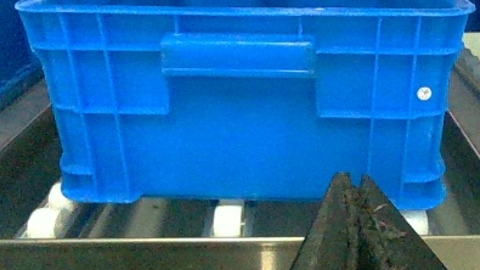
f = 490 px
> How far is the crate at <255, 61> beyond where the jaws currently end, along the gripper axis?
About 0.209 metres, forward only.
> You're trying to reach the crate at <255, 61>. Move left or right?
left
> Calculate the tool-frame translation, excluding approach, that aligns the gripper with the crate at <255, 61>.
Shift 0.042 metres left and 0.080 metres down.
